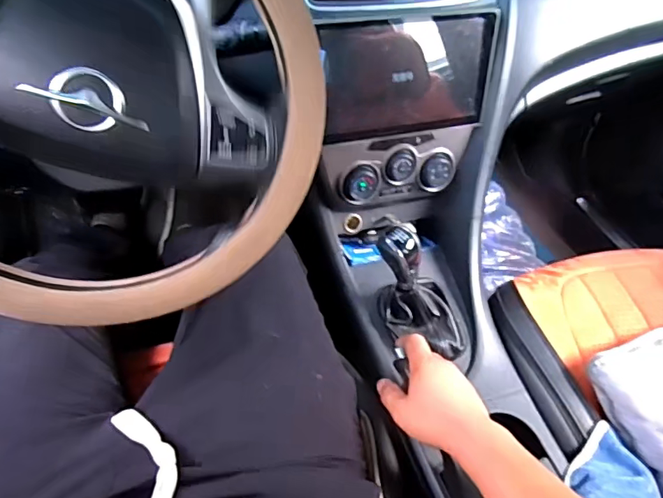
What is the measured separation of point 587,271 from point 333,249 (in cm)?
43.7

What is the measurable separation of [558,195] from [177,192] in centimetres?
96.9

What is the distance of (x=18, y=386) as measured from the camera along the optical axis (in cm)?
46.7

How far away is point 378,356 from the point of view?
67.1 centimetres

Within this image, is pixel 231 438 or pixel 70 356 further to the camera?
pixel 70 356

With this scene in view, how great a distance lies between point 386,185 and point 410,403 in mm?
304

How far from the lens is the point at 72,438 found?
0.462 meters

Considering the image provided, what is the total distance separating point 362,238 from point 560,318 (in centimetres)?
33.5

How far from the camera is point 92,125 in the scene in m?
0.356

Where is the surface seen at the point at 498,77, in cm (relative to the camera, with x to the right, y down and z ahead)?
(22.9, -23.8, 67.6)

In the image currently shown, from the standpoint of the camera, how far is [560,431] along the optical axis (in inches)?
25.65

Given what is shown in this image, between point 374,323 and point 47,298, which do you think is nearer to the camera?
point 47,298

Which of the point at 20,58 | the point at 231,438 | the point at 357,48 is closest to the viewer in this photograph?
the point at 20,58

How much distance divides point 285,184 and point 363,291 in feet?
1.065

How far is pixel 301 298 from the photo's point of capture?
578mm

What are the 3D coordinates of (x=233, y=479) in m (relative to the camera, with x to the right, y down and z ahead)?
(-0.089, 0.206, 0.448)

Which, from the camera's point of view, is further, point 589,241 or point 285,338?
point 589,241

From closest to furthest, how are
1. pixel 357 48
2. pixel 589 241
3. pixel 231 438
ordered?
pixel 231 438 < pixel 357 48 < pixel 589 241

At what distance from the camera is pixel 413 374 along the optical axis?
1.823ft

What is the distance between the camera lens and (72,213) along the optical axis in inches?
40.99

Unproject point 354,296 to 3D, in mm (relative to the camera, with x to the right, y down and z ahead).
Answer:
(32, 66, 709)

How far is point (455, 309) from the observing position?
0.722 m

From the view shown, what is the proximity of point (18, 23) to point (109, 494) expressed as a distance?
1.239ft
